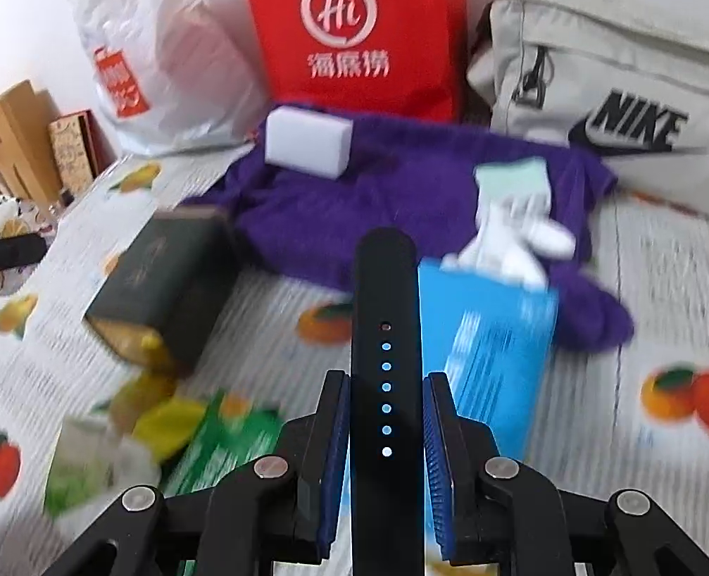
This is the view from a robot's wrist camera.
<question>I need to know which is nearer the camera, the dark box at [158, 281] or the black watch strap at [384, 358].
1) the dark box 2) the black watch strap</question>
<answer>2) the black watch strap</answer>
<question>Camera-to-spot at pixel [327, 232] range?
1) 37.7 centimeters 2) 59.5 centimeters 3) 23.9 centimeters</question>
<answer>1) 37.7 centimeters</answer>
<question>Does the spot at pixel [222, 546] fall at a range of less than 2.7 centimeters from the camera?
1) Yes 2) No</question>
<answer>2) No</answer>
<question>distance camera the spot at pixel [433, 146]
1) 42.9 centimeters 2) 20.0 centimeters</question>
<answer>1) 42.9 centimeters</answer>
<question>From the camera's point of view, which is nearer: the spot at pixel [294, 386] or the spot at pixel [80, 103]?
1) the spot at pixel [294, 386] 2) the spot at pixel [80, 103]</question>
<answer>1) the spot at pixel [294, 386]</answer>
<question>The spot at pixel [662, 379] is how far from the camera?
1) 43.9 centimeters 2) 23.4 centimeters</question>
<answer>2) 23.4 centimeters</answer>
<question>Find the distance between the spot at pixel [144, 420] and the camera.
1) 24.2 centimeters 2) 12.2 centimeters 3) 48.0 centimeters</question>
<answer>1) 24.2 centimeters</answer>
